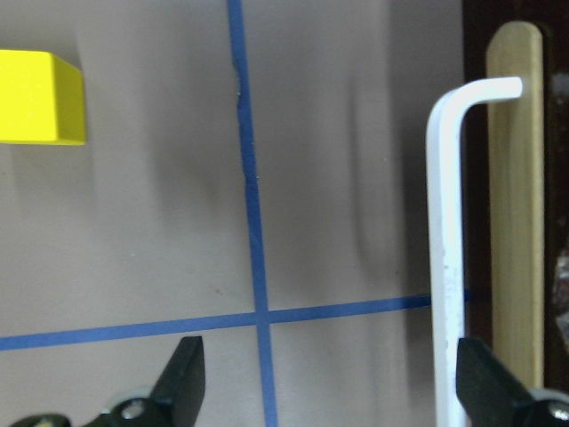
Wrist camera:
Let me know the depth of the spot at x=78, y=239. Use centimeters.
Approximately 29.7cm
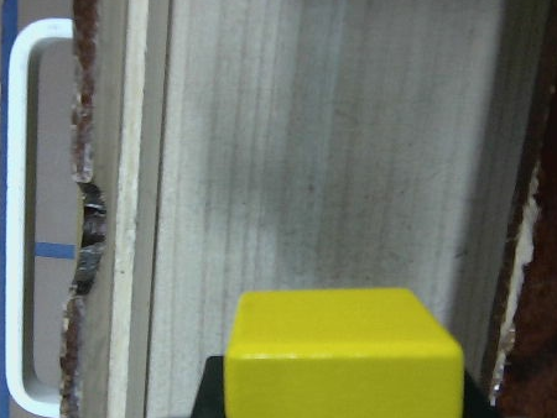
Let me know the depth of the spot at x=277, y=298. Use centimeters.
Approximately 15.3cm
